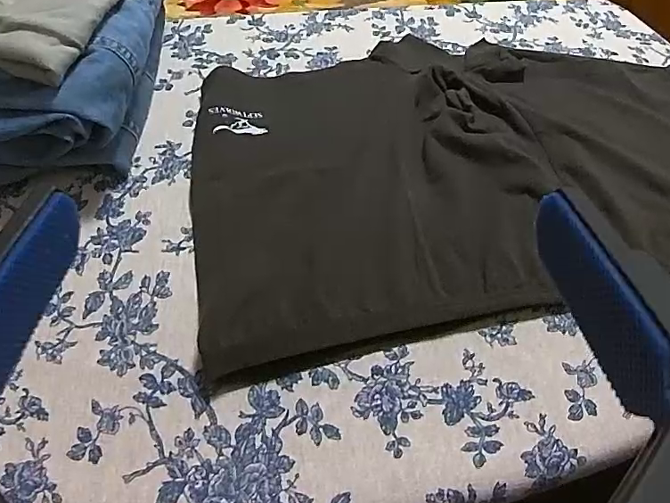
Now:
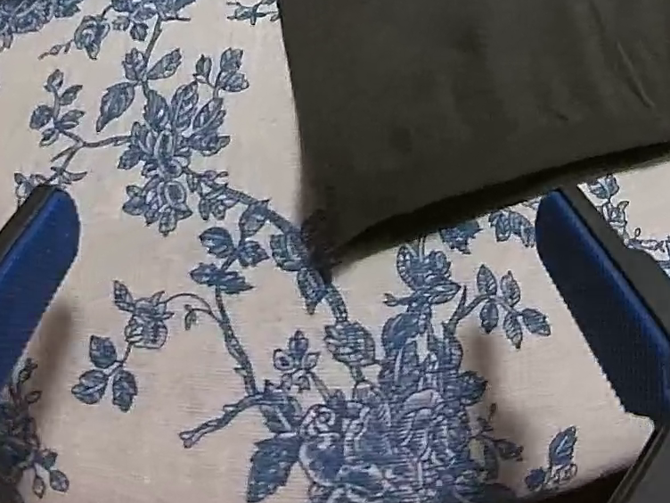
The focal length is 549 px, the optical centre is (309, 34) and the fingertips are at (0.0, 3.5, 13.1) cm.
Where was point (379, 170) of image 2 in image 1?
[233, 345]
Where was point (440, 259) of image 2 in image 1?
[274, 394]
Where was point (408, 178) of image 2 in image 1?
[250, 349]
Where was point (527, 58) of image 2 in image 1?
[351, 268]
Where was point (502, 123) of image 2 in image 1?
[320, 315]
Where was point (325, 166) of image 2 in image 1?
[204, 343]
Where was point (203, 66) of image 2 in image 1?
[145, 282]
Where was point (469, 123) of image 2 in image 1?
[295, 316]
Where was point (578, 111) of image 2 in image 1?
[380, 304]
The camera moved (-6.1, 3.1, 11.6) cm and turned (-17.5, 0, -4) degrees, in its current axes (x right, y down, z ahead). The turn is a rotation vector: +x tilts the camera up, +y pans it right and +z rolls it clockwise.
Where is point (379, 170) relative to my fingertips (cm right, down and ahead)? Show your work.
Same point in image 1: (233, 345)
Lens distortion: too large to triangulate
Depth by eye ≈ 14.4 cm
Right of the camera = (x - centre x) · depth / focal length = (379 - 309) · 14.4 / 549 = 1.8 cm
Down from the camera = (y - centre y) · depth / focal length = (170 - 34) · 14.4 / 549 = 3.6 cm
Offset = (right, down, depth) - fingertips = (1.8, 3.6, 14.4) - (0.0, 3.5, 13.1) = (1.8, 0.1, 1.3) cm
Is that point where the fingertips would close? maybe
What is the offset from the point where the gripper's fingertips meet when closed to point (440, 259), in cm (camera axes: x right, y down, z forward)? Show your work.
Same point in image 1: (274, 394)
Lens distortion: too large to triangulate
Depth by eye ≈ 13.7 cm
Right of the camera ≈ 3.6 cm
Down from the camera ≈ 6.1 cm
Offset = (right, down, depth) - fingertips = (3.6, 6.1, 13.7) - (0.0, 3.5, 13.1) = (3.6, 2.6, 0.6) cm
Is that point where the fingertips would close? no
